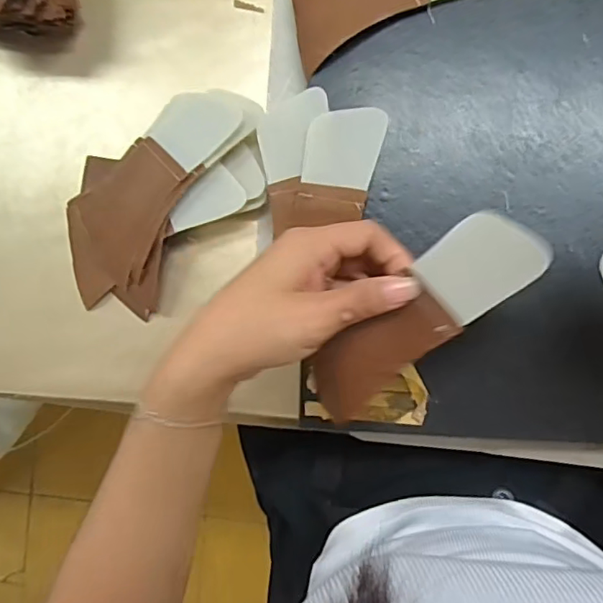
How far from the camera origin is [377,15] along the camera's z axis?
38.2 cm

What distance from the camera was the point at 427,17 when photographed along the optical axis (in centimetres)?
38.1

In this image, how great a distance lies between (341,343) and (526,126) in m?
0.201

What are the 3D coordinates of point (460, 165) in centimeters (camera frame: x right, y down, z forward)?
(11.0, -9.4, 38.0)

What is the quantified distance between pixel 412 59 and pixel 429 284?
18.6 cm

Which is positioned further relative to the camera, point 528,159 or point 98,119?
point 98,119

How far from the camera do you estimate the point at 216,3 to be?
436mm

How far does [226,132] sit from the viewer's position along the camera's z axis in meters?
0.400

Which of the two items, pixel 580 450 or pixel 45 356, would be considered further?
pixel 45 356

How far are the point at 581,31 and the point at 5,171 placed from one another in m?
0.446

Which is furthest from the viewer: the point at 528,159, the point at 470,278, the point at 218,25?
the point at 218,25

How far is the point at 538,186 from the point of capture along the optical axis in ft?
1.220

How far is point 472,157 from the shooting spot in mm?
378

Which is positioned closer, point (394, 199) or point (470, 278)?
point (470, 278)

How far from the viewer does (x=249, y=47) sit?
42.7 cm

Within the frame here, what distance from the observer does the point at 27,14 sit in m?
0.404

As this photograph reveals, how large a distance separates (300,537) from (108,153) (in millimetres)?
350

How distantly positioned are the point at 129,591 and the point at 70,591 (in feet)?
0.114

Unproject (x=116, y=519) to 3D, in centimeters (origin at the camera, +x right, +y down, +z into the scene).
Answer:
(-10.2, 12.1, 31.2)

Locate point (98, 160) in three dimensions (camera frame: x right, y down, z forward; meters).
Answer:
(-0.160, -0.112, 0.442)

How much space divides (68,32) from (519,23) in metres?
0.345

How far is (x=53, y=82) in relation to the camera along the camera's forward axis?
45.1 cm

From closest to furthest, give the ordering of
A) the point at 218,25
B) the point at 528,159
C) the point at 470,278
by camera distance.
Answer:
the point at 470,278, the point at 528,159, the point at 218,25
